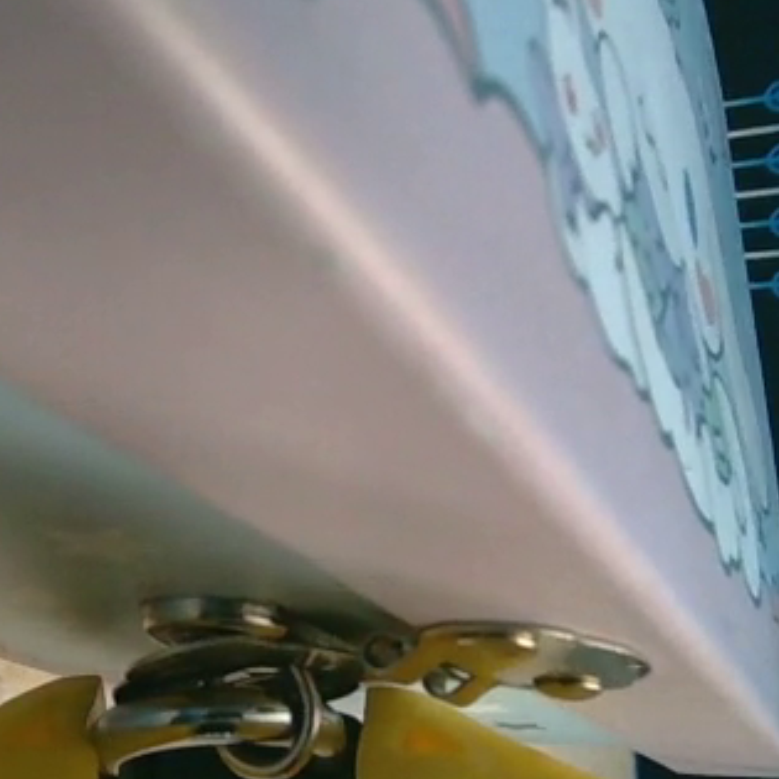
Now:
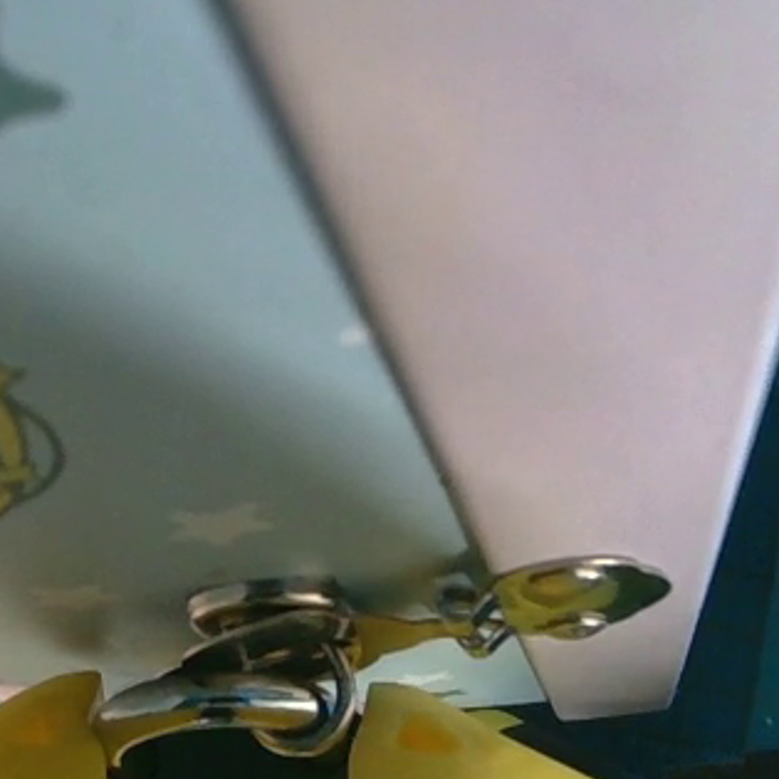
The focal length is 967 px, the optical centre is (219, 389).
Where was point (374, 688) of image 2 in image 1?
on the gripper
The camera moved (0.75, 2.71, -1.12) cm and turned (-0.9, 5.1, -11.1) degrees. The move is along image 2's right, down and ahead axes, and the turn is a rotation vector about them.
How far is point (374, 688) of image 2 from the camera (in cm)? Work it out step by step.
In image 1: it moves with the camera, so can't triangulate
Depth by eye ≈ 8.3 cm
